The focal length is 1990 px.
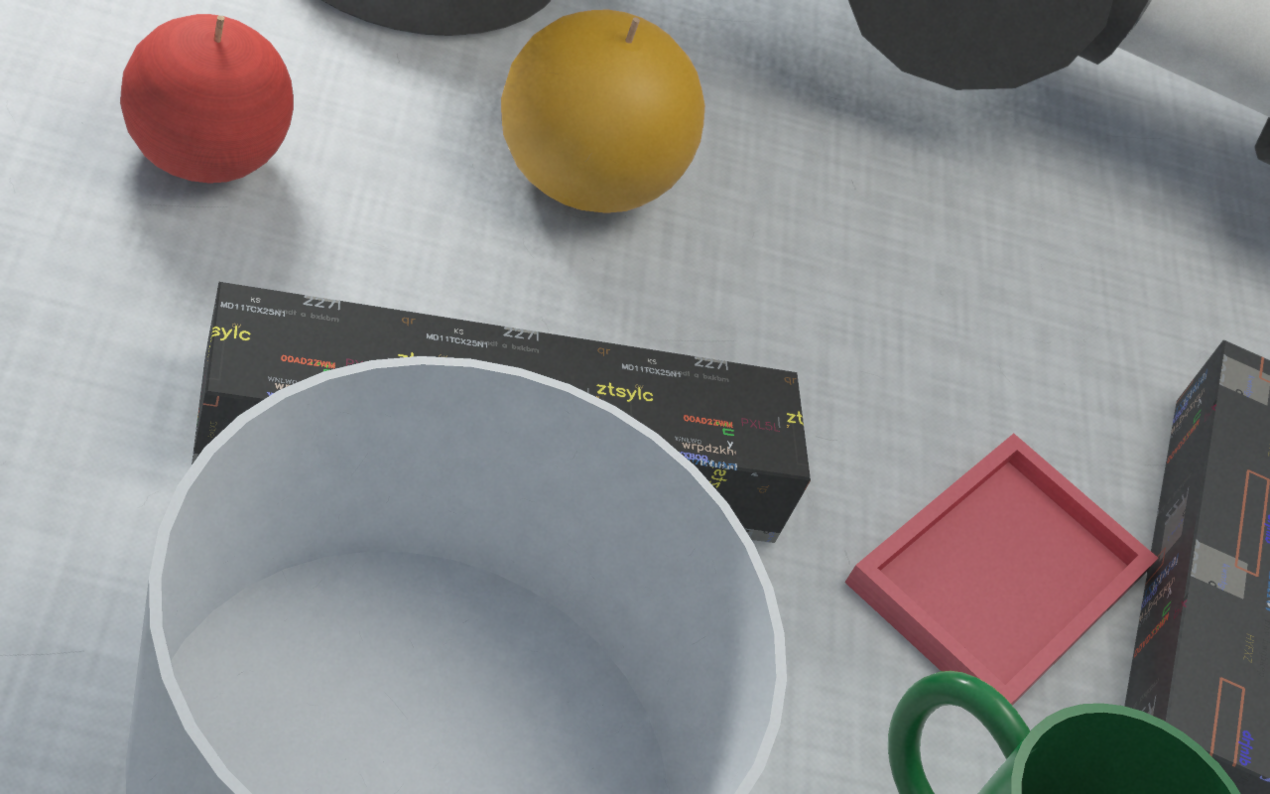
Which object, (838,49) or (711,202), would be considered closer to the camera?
(711,202)

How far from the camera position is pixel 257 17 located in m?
0.784

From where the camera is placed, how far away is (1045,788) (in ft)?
1.949

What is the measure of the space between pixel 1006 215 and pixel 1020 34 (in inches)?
3.27

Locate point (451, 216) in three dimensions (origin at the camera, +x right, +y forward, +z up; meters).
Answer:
(-0.068, 0.745, 0.067)

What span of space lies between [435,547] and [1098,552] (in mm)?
249

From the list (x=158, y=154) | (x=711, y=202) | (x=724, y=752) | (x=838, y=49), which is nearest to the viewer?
(x=724, y=752)

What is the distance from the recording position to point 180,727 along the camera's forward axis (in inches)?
18.87

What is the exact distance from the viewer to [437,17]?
2.608 ft

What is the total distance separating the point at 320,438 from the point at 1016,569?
0.267m

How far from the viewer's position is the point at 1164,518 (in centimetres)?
73.7

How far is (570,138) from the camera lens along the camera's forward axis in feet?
2.357

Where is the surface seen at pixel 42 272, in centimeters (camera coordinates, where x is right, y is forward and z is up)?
(-20.1, 67.4, 4.2)

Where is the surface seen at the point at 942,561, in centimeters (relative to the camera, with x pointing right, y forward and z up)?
(10.8, 70.1, -5.8)

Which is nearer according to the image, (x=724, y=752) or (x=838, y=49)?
(x=724, y=752)

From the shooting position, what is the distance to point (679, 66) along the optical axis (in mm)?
733

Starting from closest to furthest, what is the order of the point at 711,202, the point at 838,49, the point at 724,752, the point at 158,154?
1. the point at 724,752
2. the point at 158,154
3. the point at 711,202
4. the point at 838,49

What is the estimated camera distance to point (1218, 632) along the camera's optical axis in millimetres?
667

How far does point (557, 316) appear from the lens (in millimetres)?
728

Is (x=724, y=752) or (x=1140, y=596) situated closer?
(x=724, y=752)

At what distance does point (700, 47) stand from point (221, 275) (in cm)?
25.6

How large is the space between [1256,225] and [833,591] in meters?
0.320

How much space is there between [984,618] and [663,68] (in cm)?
22.8
